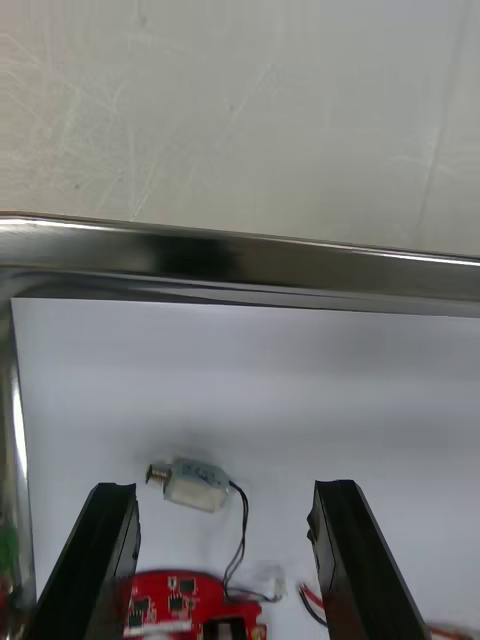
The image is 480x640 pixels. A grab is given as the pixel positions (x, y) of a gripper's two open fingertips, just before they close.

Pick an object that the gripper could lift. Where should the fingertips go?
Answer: [[180, 517], [210, 442]]

